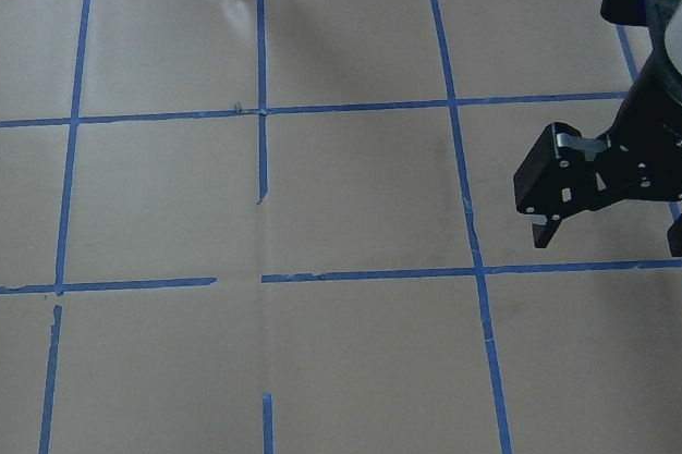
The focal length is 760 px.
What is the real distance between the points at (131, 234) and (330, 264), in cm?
24.1
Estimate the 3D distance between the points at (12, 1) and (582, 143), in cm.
89.7
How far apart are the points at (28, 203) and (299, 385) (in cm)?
40.7
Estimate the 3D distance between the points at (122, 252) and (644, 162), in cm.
61.6
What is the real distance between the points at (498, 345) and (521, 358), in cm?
2.8
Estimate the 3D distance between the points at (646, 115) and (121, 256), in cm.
62.5
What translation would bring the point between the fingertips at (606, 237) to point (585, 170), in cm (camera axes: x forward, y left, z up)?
-5.0, 3.7, 3.9
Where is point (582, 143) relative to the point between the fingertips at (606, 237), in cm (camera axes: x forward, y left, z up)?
-8.5, 5.4, 4.9
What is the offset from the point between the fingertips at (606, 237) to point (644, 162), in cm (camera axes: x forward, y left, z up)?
-11.6, 3.4, 3.3
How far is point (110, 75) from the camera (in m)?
1.02
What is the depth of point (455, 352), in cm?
83.5
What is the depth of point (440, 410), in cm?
80.8
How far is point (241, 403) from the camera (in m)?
0.83
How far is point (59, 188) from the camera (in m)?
0.95
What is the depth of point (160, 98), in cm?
99.7
